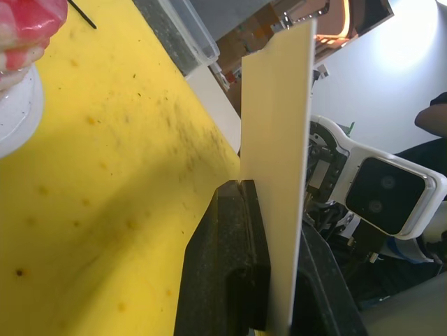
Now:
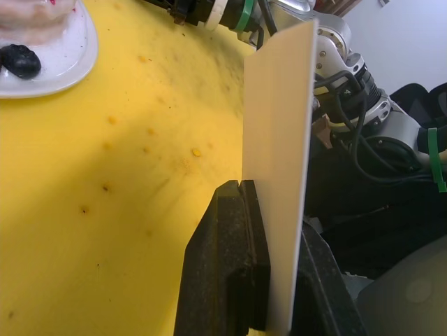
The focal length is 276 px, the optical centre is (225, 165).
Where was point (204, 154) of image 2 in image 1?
[141, 225]
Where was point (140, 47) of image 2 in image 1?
[90, 107]
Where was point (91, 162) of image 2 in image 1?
[9, 243]
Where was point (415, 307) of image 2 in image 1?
out of view
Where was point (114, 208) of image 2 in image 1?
[26, 299]
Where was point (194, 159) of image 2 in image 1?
[129, 232]
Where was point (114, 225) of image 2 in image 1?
[21, 321]
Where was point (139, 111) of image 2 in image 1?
[76, 179]
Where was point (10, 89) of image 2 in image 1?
out of view
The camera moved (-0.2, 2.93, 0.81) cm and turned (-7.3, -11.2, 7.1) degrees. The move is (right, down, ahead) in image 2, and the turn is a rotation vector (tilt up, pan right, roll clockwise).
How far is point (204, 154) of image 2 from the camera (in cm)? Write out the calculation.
Match in image 1: (141, 225)
Lens distortion: small
Without the rotation = (141, 225) rotated by (7.3, 11.2, -7.1) degrees = (204, 194)
Shift in y = 194 - 154 = 40 px
Pixels from centre = 194 - 165 = 29 px
Depth = (focal length * move down - pixels from centre * move ahead) / shift = (276 * 2.93 - 29 * 0.81) / 40 = (808.68 - 23.49) / 40 = 785.19 / 40 = 19.6 cm
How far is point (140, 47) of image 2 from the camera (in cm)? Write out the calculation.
Match in image 1: (90, 107)
Lens distortion: small
Without the rotation = (90, 107) rotated by (7.3, 11.2, -7.1) degrees = (141, 88)
Shift in y = 88 - 47 = 41 px
Pixels from centre = 88 - 165 = -77 px
Depth = (focal length * move down - pixels from centre * move ahead) / shift = (276 * 2.93 - (-77) * 0.81) / 41 = (808.68 - (-62.37)) / 41 = 871.05 / 41 = 21.2 cm
